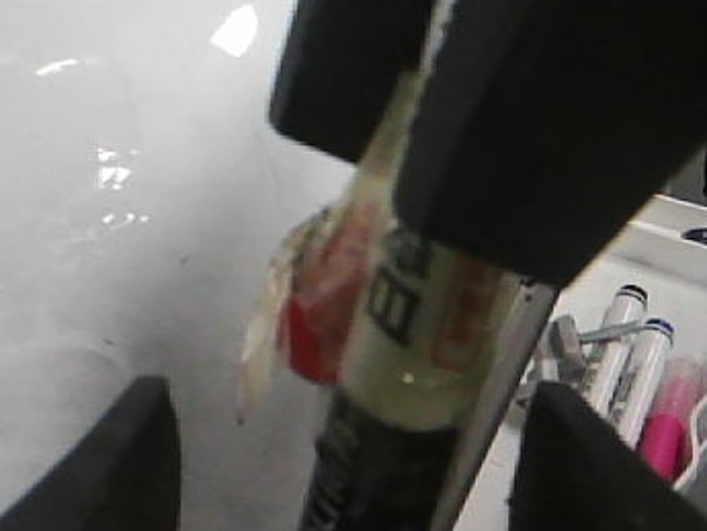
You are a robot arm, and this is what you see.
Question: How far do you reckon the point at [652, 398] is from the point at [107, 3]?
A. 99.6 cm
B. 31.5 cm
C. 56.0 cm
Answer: B

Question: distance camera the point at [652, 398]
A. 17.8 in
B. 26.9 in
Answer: A

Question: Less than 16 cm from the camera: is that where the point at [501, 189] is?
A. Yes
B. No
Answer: A

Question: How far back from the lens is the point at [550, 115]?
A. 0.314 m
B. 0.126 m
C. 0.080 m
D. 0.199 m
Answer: C

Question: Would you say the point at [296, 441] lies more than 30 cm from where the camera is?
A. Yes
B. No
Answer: B

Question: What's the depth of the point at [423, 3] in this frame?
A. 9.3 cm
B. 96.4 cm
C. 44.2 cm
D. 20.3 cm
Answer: A

